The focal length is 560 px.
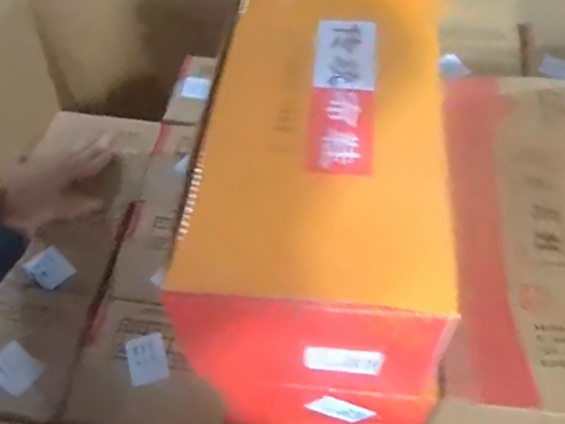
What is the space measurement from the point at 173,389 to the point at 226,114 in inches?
9.55

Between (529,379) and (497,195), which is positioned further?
(497,195)

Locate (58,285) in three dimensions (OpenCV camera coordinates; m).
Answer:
(-0.203, 0.067, 0.505)

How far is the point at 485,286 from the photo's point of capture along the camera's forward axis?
14.96 inches

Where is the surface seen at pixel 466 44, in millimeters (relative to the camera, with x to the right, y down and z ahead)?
(238, -219, 731)

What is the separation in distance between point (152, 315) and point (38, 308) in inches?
4.21

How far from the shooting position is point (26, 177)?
0.504 metres

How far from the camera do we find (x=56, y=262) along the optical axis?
1.659 ft

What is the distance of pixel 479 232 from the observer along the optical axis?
40.2 centimetres

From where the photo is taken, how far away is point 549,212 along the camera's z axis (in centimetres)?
42.3

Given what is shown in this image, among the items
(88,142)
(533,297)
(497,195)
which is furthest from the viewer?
(88,142)

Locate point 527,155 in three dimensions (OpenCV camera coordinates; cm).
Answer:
(19.5, -4.6, 45.2)

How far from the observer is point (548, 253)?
401 millimetres

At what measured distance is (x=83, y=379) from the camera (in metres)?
0.453

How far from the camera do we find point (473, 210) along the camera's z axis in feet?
1.345

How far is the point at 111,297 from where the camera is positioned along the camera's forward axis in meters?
0.492

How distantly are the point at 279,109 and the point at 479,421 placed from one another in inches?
9.39

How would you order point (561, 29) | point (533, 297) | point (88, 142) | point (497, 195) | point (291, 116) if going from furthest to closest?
point (561, 29) > point (88, 142) > point (497, 195) > point (533, 297) > point (291, 116)

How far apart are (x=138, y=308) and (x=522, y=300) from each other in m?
0.303

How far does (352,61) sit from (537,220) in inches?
7.26

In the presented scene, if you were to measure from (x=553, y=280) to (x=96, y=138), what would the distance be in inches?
17.91

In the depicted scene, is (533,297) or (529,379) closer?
(529,379)

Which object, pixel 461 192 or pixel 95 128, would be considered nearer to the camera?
pixel 461 192
